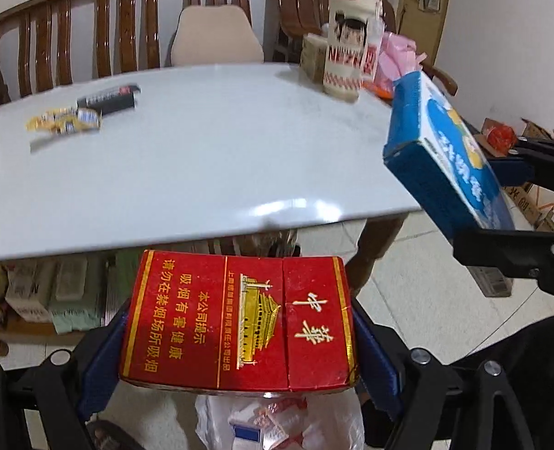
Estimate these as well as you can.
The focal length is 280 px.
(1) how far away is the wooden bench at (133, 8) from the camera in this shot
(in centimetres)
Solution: Its depth is about 91.4 cm.
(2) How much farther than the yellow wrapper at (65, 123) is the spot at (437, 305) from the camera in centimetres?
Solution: Approximately 53.1 cm.
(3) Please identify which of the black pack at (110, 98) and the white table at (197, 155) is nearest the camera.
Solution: Closer: the white table
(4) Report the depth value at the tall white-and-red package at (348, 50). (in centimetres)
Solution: I'd estimate 36.6 cm.
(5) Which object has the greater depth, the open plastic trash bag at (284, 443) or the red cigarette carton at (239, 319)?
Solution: I think the open plastic trash bag.
